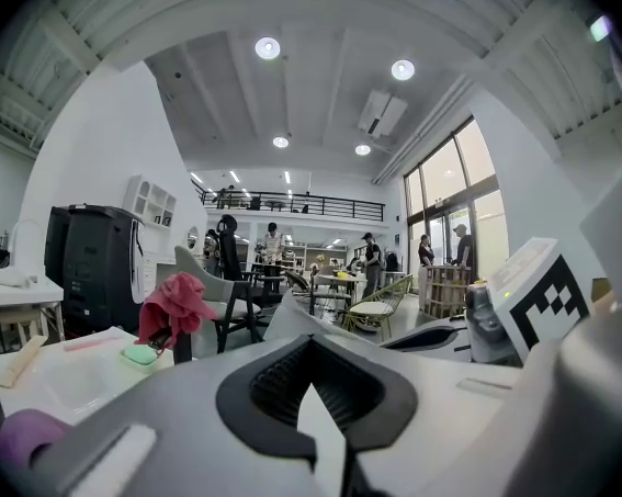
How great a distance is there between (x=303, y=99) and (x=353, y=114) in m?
1.710

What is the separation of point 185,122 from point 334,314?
26.846 feet

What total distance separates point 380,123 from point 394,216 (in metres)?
3.224

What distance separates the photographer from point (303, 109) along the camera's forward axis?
15.220 ft

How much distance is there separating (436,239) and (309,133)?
225.09 inches

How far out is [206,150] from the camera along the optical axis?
5.879 meters

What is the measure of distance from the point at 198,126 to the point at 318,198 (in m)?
5.759

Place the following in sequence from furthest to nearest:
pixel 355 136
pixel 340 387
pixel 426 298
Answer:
pixel 355 136, pixel 426 298, pixel 340 387

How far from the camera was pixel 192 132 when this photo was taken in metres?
5.115

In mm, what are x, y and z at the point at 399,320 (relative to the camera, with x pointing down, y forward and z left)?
(1121, 2271, -1387)

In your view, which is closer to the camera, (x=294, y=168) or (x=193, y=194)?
(x=193, y=194)

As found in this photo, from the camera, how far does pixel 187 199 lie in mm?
3106

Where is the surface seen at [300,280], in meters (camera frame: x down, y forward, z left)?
(0.445, 2.277, 0.154)

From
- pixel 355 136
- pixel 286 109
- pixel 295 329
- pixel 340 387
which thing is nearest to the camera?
pixel 340 387

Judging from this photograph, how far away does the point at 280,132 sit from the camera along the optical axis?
5783 millimetres

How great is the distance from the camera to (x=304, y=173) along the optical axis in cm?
670.4

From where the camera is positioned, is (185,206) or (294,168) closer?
(185,206)

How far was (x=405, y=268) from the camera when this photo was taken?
5.001 meters

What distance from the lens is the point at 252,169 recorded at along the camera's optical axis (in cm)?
640.8

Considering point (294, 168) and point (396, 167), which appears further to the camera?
point (294, 168)

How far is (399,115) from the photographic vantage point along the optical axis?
359.9cm

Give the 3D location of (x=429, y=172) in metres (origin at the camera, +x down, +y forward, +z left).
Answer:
(-2.364, 4.267, -3.665)

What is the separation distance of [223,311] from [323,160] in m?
6.781
